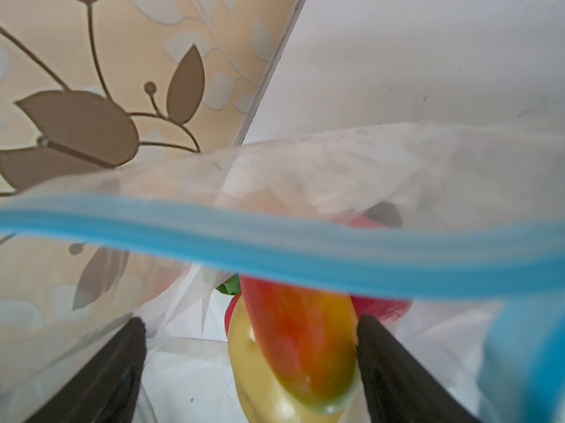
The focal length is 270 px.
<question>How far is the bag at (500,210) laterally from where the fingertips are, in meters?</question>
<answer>0.190 m right</answer>
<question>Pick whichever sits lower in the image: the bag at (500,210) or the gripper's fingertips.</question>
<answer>The gripper's fingertips</answer>
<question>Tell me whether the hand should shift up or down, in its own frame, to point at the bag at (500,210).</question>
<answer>Down</answer>
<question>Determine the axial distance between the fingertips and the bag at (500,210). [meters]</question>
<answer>About 0.109 m</answer>
